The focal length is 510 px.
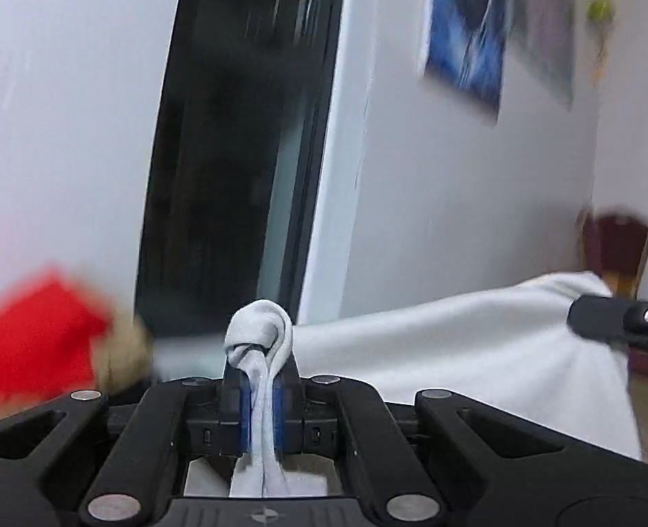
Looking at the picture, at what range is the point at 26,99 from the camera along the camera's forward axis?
587 millimetres

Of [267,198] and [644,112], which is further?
[644,112]

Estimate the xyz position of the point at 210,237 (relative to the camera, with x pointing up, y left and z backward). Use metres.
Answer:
(0.051, 0.224, -0.989)

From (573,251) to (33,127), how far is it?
2.443 m

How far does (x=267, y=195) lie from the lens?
107.9cm

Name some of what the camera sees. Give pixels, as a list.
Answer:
- dark window [250, 83]
- white garment [463, 364]

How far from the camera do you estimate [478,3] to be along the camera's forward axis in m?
1.362

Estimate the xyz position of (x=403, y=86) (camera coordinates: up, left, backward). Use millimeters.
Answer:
(422, -198, -1171)

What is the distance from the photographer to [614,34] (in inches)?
93.65

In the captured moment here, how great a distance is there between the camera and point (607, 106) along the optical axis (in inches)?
96.92

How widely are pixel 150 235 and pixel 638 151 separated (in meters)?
2.637

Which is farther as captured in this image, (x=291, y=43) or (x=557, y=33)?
(x=557, y=33)

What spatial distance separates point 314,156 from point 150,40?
51.9 cm

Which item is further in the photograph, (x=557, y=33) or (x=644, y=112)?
(x=644, y=112)

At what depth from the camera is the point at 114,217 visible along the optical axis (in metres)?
0.721

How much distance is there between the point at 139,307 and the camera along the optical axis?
0.863 m

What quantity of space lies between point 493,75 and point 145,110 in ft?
3.805

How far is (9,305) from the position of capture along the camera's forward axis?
0.539m
